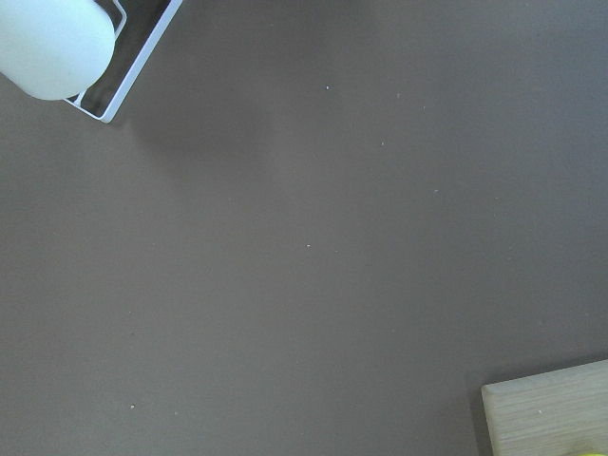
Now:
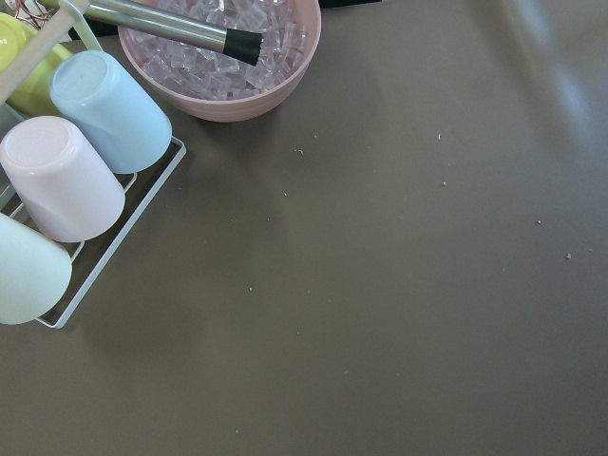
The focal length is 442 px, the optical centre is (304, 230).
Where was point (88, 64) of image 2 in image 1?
out of view
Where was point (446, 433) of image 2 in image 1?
[545, 265]
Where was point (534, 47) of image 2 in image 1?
out of view
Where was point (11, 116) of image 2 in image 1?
out of view
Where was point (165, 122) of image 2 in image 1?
out of view
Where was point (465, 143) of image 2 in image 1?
out of view
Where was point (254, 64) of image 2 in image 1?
out of view
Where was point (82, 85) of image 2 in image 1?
out of view
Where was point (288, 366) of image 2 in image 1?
[369, 180]
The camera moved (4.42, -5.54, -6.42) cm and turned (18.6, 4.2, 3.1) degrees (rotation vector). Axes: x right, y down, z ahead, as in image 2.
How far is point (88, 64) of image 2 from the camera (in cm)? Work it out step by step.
Same point in image 1: out of view, so can't triangulate
Depth by eye ≈ 34.3 cm
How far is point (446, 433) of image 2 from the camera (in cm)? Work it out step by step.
Same point in image 1: (545, 265)
Lens distortion: small
Corrected for the turn = (545, 265) rotated by (-18.6, -4.2, -3.1) degrees = (526, 401)
Disparity in x = 526 − 446 = 80 px
Pixels from centre = 526 − 304 = 222 px
Depth = (focal length × move right − pixels from centre × move ahead) / disparity = (442 × 4.42 − 222 × (-6.42)) / 80 = (1953.64 − (-1425.24)) / 80 = 3378.88 / 80 = 42.2 cm
